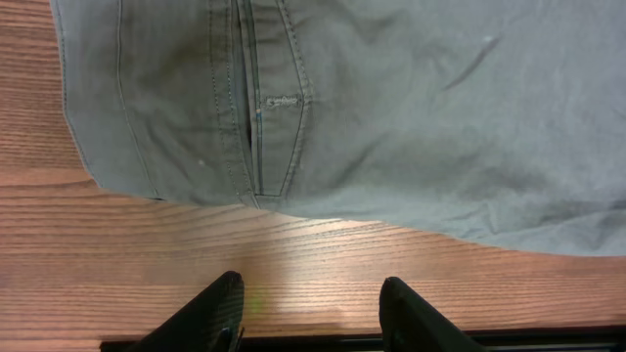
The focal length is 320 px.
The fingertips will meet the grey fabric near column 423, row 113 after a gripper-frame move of 7.4 cm right, 1.6 cm up and 14.1 cm forward.
